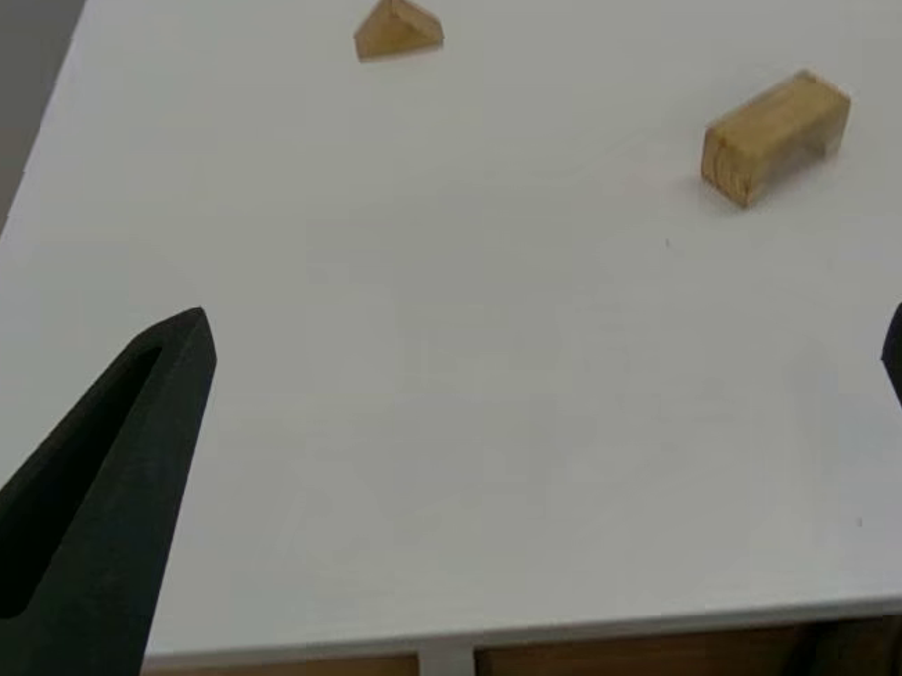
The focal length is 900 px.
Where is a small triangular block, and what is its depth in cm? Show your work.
Position in the image: (401, 29)
Edges: (356, 30), (434, 15)
Apparent span = √((434 - 356)² + (30 - 15)²) = 79 px
Actual span ≈ 4.3 cm
Depth = focal length × actual span / apparent span = 900 × 4.3 / 79 = 49.0 cm
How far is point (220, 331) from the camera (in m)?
0.394
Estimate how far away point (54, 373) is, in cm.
38.9
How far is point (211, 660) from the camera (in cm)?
31.6
